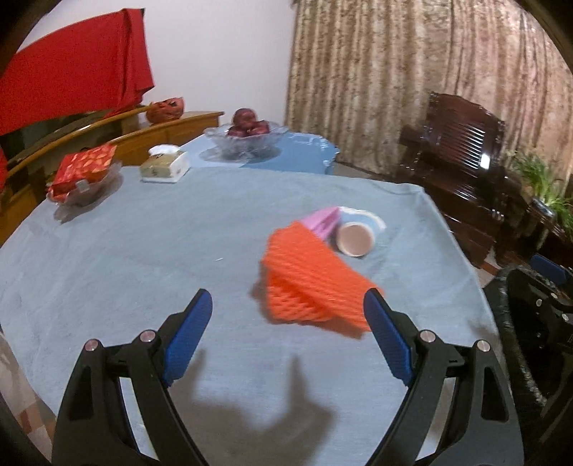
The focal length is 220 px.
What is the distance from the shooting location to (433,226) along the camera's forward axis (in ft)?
1.159

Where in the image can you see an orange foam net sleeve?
[311, 283]

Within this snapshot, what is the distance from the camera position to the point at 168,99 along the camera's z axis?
104.0 centimetres

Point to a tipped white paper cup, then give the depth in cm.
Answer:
(356, 236), 29.2 cm

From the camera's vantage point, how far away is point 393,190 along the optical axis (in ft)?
1.514

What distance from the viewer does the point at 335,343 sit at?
0.202 meters

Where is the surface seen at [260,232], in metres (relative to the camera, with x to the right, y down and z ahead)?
(-0.044, -0.004, 0.341)

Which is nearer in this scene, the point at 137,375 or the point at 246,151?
the point at 137,375

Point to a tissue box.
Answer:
(164, 166)

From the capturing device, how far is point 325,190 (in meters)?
0.446

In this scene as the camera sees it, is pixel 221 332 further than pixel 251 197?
No

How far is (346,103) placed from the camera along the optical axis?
1.895 meters

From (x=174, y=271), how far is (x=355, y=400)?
0.856 ft

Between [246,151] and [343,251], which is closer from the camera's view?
[343,251]

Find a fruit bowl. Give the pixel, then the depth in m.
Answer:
(247, 138), 0.542 m

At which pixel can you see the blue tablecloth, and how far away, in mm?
(143, 251), 289 mm

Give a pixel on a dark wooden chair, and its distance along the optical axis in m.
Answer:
(461, 168), 1.272 m

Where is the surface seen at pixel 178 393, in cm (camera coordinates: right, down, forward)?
(-10.1, 14.5, 14.4)

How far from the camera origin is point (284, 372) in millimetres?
175

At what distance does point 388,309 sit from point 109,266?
36.4cm

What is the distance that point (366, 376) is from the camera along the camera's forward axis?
0.170m

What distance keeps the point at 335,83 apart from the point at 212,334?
7.848 ft

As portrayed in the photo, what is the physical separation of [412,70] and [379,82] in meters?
0.374
